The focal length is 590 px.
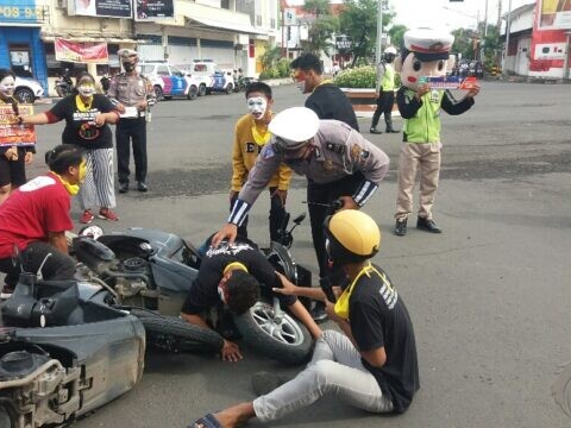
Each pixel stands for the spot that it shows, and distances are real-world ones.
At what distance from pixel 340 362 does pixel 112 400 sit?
4.05 ft

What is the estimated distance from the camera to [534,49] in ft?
150

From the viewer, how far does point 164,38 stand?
37917 mm

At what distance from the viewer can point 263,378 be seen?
327 cm

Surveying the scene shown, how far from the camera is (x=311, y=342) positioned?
365 cm

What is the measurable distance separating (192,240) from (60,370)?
3558 millimetres

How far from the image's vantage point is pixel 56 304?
3085 mm

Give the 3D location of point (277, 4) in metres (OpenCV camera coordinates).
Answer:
(-0.85, -22.72, 64.10)

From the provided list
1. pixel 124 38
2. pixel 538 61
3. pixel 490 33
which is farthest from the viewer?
pixel 490 33

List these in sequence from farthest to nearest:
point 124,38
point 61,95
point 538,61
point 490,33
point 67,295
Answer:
point 490,33 > point 538,61 > point 124,38 > point 61,95 > point 67,295

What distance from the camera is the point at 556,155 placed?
10969 mm

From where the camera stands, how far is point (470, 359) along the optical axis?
3.73m

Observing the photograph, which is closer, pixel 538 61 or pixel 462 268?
pixel 462 268

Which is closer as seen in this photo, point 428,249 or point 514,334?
point 514,334

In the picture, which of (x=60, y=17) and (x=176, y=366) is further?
(x=60, y=17)

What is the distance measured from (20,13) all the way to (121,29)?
293 inches

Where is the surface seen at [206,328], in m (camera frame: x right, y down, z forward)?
(-0.46, 0.66, 3.40)

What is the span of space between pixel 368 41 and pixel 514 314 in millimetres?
56767

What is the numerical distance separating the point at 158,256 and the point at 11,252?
1007 mm

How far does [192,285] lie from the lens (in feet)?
11.6

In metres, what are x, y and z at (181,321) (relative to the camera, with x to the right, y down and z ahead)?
(-0.58, 0.60, 3.28)

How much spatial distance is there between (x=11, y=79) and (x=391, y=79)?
911 cm

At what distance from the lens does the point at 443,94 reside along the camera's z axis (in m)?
6.24
